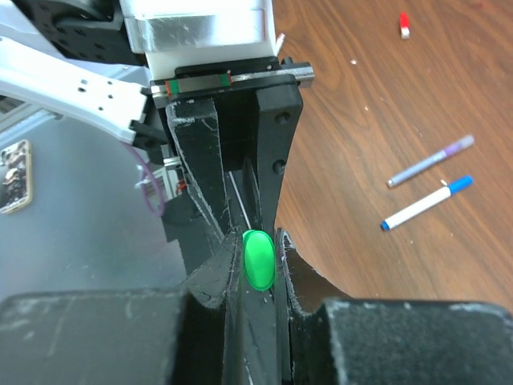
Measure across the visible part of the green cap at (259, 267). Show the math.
Physical size ≈ 2.6 cm
Edges: (259, 231), (259, 290)
Size in the image = 290 − 231 = 59 px
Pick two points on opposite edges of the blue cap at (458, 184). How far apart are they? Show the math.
Physical size ≈ 2.9 cm
Edges: (449, 189), (471, 179)
Size in the image = √((471 − 449)² + (189 − 179)²) = 24 px
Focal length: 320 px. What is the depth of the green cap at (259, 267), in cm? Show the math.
Distance = focal length × physical size / size in the image = 320 × 2.6 / 59 = 14.1 cm
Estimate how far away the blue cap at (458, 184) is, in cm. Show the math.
Distance = focal length × physical size / size in the image = 320 × 2.9 / 24 = 38.7 cm
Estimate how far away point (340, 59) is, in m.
0.503
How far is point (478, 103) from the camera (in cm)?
41.9
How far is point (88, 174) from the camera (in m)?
0.581
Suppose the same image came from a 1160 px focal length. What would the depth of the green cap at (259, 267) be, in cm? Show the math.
Distance = focal length × physical size / size in the image = 1160 × 2.6 / 59 = 51.1 cm
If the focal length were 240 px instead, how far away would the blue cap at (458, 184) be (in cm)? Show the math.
Distance = focal length × physical size / size in the image = 240 × 2.9 / 24 = 29.0 cm
